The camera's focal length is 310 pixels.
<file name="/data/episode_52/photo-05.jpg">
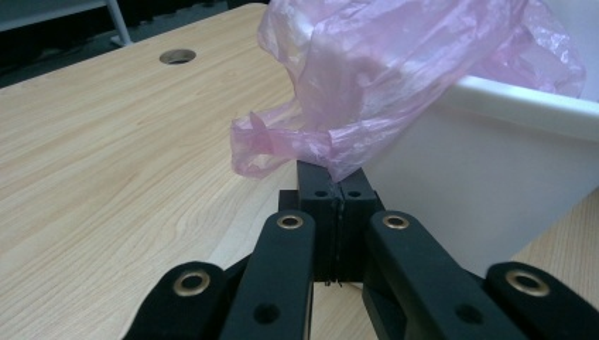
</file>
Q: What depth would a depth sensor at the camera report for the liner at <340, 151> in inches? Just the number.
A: 3.9
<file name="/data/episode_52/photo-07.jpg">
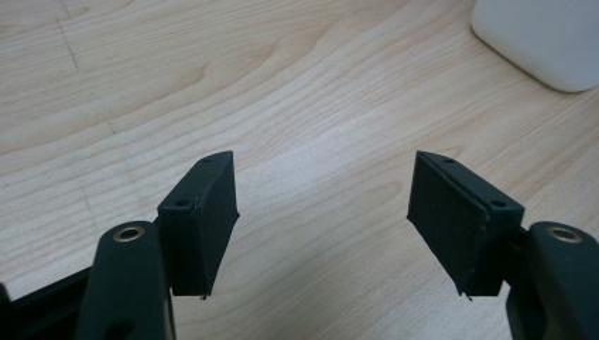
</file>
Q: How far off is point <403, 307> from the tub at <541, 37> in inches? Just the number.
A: 7.8
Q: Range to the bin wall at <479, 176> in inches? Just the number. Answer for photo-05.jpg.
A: 4.0
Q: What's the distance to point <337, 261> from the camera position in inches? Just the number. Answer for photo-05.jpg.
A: 3.5
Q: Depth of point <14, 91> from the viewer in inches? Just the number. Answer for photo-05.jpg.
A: 13.9
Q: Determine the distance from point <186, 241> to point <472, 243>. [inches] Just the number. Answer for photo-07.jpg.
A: 2.7
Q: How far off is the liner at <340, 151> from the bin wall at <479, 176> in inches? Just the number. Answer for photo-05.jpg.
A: 1.9
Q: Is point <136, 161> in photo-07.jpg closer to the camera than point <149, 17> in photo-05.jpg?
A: yes
